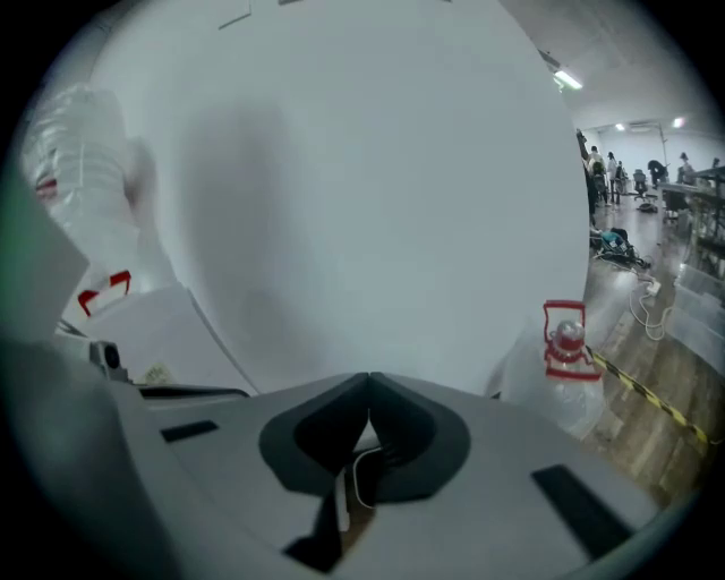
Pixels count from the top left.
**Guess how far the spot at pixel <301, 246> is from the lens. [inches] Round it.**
Approximately 11 inches

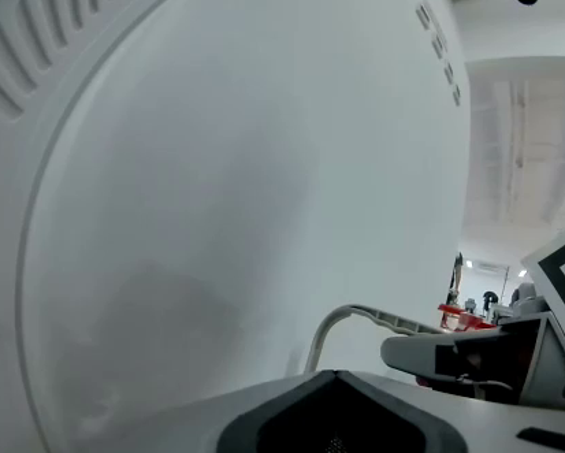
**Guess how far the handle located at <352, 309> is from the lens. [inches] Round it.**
Approximately 7 inches

